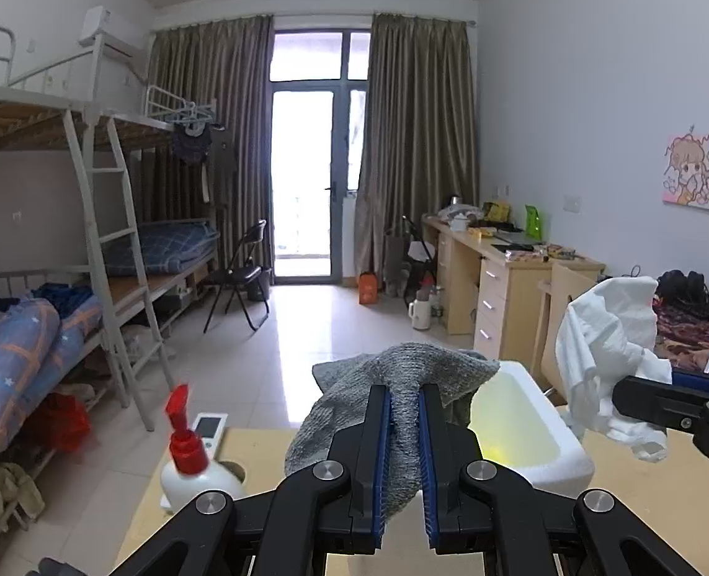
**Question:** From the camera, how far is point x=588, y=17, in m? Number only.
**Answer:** 1.434

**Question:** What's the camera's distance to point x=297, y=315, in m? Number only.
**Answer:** 3.036

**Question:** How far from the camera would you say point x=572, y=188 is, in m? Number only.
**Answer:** 1.887

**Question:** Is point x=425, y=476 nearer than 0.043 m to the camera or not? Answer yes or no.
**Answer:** No

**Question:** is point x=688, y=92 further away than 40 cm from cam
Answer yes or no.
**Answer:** Yes

